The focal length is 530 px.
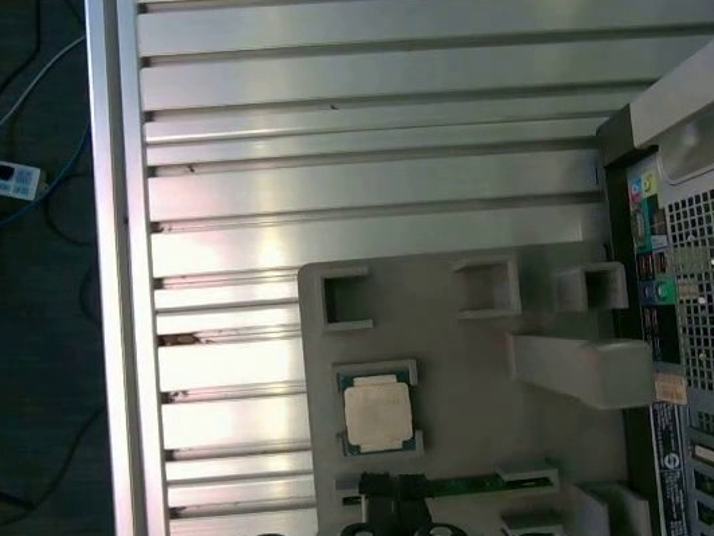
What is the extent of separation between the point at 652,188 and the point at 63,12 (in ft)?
4.408

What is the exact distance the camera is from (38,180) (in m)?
1.180

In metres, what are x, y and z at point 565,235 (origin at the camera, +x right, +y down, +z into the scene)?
(0.149, -0.023, 0.377)

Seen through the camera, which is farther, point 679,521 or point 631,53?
point 631,53

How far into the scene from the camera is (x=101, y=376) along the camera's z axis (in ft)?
3.811

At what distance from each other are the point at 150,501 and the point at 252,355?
0.122 m

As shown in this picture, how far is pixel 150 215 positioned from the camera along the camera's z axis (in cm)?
37.4

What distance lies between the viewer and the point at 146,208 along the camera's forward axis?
37.6 centimetres

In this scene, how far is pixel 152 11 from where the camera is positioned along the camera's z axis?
1.275ft

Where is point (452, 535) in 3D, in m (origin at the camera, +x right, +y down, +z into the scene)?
(0.020, 0.057, 0.110)

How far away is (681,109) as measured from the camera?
0.920 ft

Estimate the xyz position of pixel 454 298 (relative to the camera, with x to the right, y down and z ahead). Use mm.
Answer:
(67, 22, 366)

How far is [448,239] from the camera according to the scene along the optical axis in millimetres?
375

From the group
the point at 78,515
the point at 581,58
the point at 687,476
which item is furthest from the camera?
the point at 78,515

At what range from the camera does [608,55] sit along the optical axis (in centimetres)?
38.9

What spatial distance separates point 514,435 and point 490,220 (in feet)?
0.493

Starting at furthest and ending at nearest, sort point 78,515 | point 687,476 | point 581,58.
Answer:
point 78,515 > point 581,58 > point 687,476

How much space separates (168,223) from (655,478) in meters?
0.378

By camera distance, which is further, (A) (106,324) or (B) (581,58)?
(B) (581,58)

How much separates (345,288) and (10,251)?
1.114 meters

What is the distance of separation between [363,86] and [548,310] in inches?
8.09

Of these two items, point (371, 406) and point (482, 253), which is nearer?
point (371, 406)

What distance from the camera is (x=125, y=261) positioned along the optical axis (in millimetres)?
374
